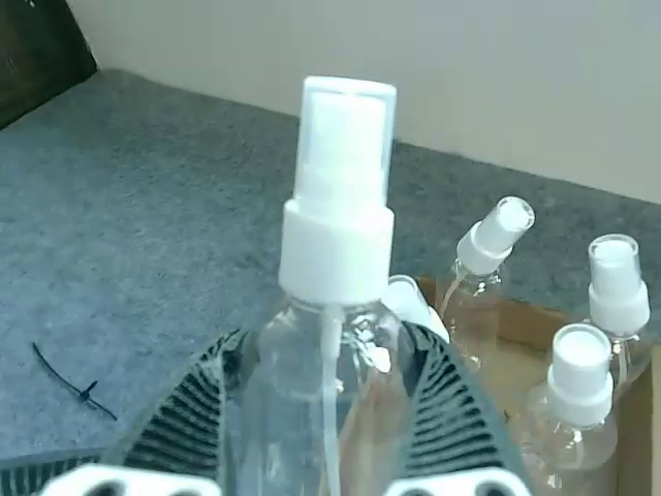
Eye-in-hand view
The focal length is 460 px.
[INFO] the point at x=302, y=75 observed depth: 0.484 m
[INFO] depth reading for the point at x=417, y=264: 0.372 m
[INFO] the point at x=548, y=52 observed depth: 0.352 m
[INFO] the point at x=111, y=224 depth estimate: 0.434 m
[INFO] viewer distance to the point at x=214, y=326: 0.350 m
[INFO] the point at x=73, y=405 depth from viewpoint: 0.318 m
